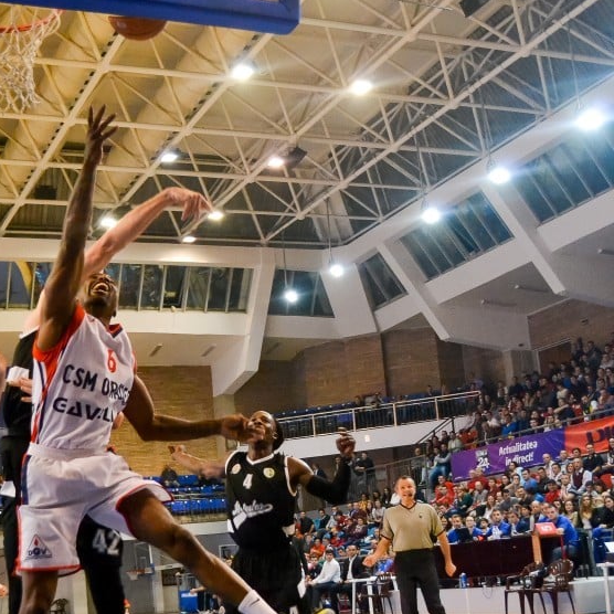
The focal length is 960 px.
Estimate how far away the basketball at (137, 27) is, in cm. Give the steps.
Edges: (109, 22), (165, 26)
Physical span ≈ 30.2 cm
Apparent span = √((165 - 109)² + (26 - 22)²) = 56 px
Depth = focal length · physical span / apparent span = 960 · 30.2 / 56 = 517.7 cm
